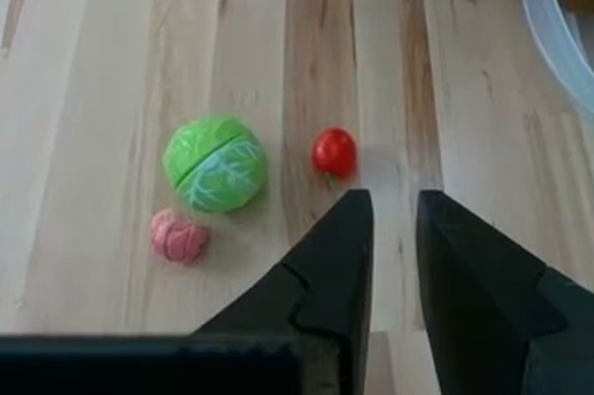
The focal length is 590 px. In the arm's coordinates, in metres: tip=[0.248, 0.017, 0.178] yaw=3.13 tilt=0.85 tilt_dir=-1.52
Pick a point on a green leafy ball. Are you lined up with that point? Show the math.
Green leafy ball: pixel (214, 155)
Going straight down, the gripper lands at: (407, 352)
Offset right in the picture ≈ -0.087 m
Offset up in the picture ≈ 0.083 m
Picture right, in the arm's axes = (cos(yaw), sin(yaw)) = (cos(3.13), sin(3.13)) = (-1.000, 0.012)
Picture up, in the arm's axes = (-sin(yaw), cos(yaw)) = (-0.012, -1.000)
Move = offset right * picture right + offset up * picture up = -0.087 * (-1.000, 0.012) + 0.083 * (-0.012, -1.000) = (0.086, -0.084) m
Goal = tip + move = (0.248, 0.017) + (0.086, -0.084) = (0.334, -0.067) m
Distance to move = sqrt(0.086^2 + (-0.084)^2) = 0.120 m
Lined up (within 0.02 m)? 0.120 >= 0.02, so no
